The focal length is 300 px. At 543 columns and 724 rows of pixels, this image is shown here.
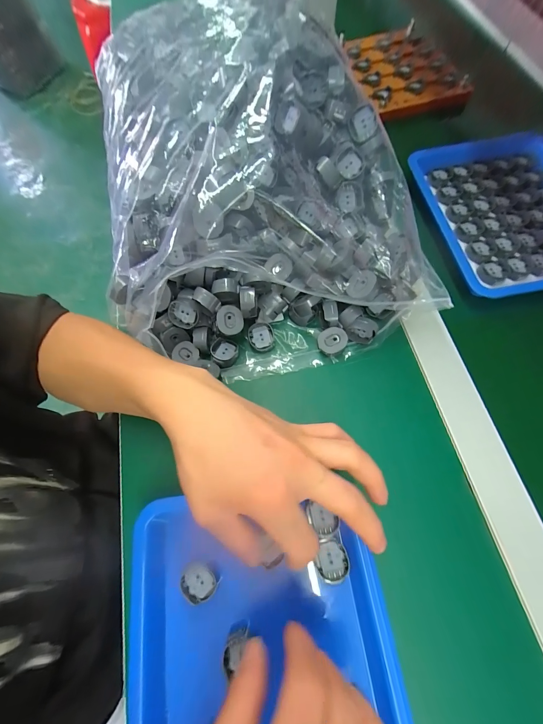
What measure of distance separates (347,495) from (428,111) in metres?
0.55

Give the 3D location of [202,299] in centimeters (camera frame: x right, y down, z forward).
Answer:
(-6.3, -5.6, 26.8)

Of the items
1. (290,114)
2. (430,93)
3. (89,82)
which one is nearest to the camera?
(290,114)

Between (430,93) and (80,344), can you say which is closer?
(80,344)

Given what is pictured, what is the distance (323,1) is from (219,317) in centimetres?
40.3

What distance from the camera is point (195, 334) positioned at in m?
0.29

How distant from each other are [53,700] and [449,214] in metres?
0.66

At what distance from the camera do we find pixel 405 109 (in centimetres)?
43.6

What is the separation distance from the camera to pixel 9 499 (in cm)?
22.4

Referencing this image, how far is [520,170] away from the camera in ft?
1.22

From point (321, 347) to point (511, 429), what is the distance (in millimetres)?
748

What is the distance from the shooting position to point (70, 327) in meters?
0.28

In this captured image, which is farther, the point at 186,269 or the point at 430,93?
the point at 430,93

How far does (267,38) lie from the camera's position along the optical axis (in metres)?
0.26

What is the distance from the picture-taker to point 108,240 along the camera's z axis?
114.6cm

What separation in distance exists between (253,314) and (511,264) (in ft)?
0.94

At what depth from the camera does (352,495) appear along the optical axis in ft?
0.59

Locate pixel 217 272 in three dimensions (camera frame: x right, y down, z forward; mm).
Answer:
(-53, -85, 283)

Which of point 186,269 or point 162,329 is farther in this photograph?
point 162,329

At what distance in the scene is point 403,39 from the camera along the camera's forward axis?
0.48 meters

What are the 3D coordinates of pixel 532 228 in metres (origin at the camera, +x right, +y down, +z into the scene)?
(0.295, -0.151, 0.344)

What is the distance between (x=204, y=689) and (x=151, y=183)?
0.40 m

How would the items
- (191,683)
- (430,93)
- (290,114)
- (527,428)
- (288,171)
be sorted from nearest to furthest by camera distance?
(191,683), (290,114), (288,171), (430,93), (527,428)
